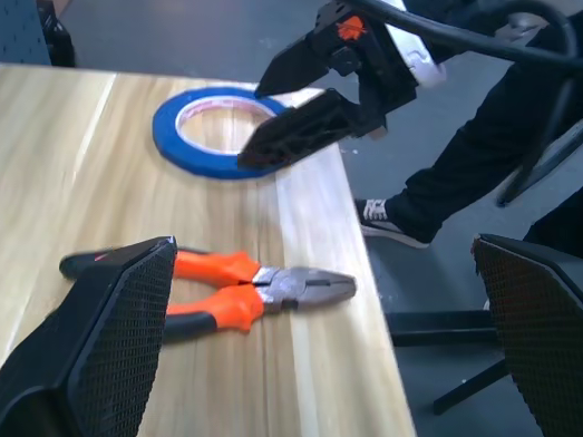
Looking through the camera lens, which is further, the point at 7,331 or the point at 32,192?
the point at 32,192

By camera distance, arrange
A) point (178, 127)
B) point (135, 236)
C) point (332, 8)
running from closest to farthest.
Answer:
point (332, 8) → point (135, 236) → point (178, 127)

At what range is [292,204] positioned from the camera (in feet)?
1.016

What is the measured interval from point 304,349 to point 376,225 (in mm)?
893

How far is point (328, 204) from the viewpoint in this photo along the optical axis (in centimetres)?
31.3

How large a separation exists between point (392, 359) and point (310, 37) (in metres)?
0.176

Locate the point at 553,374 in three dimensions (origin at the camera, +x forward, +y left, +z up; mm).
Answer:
(74, -44, -26)

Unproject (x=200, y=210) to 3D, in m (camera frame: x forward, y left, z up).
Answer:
(0.300, 0.062, 0.006)

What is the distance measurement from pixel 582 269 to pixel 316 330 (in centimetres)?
18.4

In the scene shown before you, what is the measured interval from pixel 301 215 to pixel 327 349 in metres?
0.097

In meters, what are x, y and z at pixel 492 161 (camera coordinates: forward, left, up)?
(0.894, -0.410, 0.118)

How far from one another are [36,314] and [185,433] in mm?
103

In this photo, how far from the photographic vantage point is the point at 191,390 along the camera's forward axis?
0.218m

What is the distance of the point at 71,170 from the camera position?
0.314 m

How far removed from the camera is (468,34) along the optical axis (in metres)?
0.168

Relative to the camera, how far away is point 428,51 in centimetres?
19.7

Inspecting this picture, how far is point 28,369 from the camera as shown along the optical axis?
0.191 ft

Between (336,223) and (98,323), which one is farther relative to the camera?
(336,223)

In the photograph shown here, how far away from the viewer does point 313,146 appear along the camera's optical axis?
0.259 metres

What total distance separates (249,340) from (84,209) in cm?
14.5

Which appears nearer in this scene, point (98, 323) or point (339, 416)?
point (98, 323)

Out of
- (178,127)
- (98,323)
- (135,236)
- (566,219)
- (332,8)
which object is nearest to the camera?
(98,323)

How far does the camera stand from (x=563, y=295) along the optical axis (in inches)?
2.80
